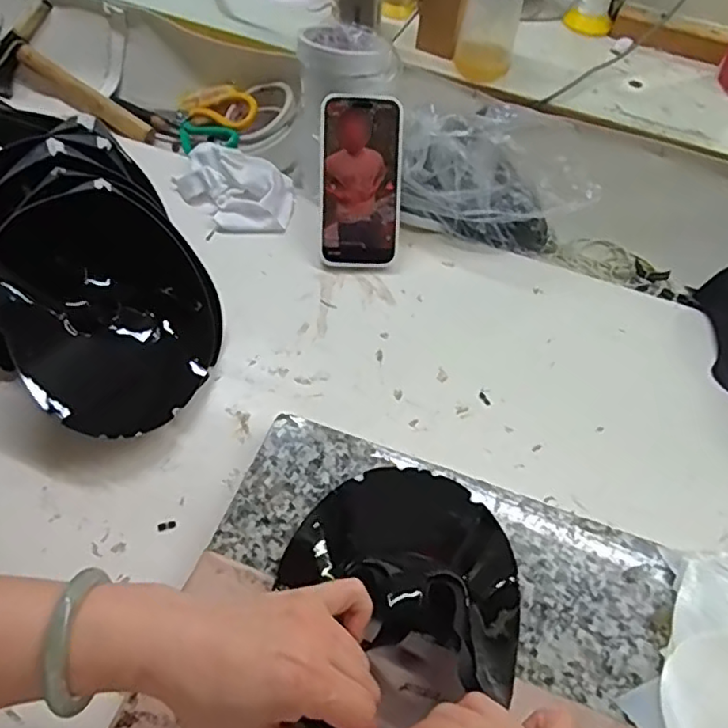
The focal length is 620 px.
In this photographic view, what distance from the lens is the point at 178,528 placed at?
47.3cm

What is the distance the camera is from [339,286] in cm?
63.1

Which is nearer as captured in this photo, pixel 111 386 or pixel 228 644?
pixel 228 644

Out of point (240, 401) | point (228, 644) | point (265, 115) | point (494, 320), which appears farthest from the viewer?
point (265, 115)

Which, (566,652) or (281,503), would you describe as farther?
(281,503)

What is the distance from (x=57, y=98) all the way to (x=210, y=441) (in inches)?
24.11

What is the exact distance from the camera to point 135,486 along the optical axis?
0.488 m

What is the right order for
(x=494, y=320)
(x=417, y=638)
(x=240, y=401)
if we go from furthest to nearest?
(x=494, y=320) > (x=240, y=401) > (x=417, y=638)

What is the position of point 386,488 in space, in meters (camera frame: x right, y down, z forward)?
(0.017, 0.094, 0.470)

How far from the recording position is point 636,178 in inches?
26.93

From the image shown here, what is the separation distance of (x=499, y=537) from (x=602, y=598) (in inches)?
3.16

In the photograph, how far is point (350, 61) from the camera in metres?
0.607

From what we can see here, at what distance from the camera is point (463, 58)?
0.710 metres

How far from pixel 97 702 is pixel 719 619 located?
415mm

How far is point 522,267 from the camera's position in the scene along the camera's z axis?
660mm

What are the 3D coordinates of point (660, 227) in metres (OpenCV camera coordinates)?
(0.331, -0.152, 0.695)

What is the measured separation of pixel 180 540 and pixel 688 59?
789 mm

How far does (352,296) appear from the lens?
625mm

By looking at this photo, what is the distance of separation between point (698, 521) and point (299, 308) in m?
0.394

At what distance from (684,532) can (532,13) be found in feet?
2.215

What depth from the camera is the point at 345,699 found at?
11.58 inches

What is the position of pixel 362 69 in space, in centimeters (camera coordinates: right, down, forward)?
(-0.1, -28.8, 61.0)

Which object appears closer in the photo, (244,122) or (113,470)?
(113,470)
